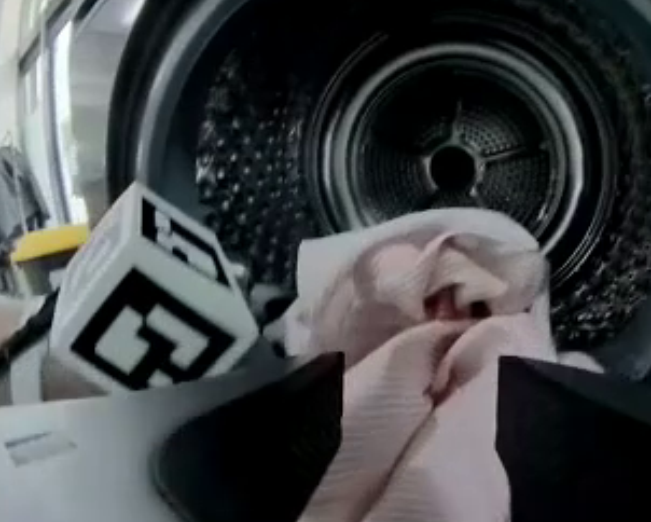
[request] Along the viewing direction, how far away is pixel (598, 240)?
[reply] The camera is 42.4 cm from pixel (598, 240).
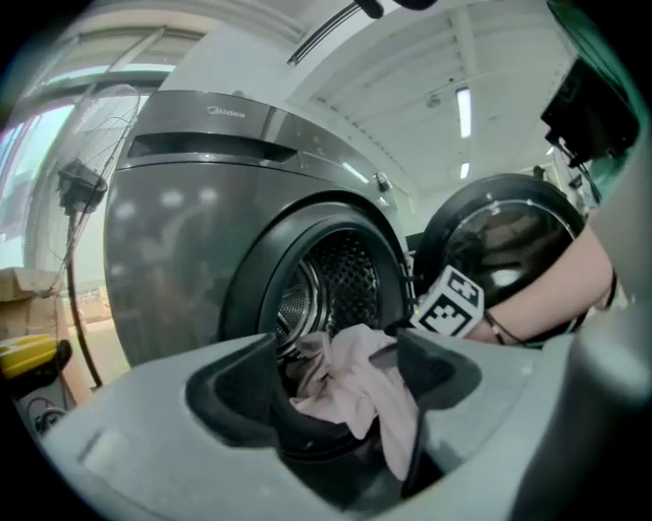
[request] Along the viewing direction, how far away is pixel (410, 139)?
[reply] The camera is 236.5 cm from pixel (410, 139).
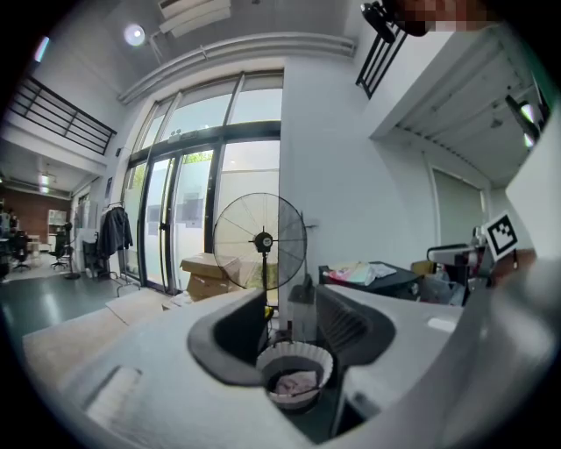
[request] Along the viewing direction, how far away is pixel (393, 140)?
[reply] The camera is 139.8 cm from pixel (393, 140).
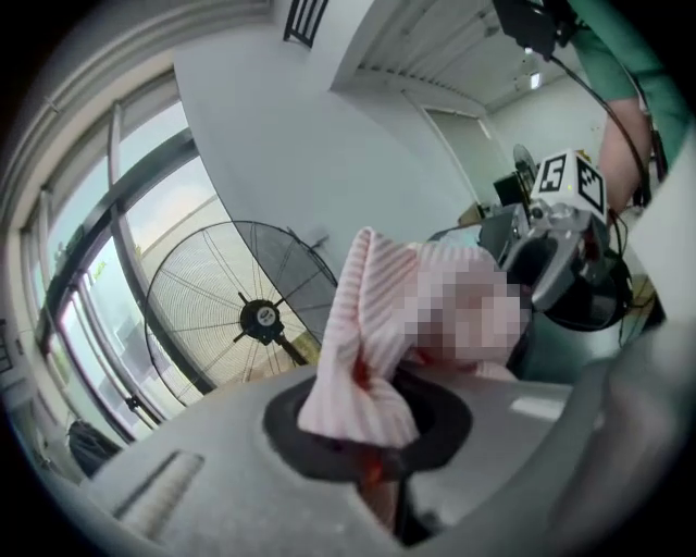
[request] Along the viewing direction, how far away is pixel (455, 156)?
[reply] The camera is 166.2 cm from pixel (455, 156).
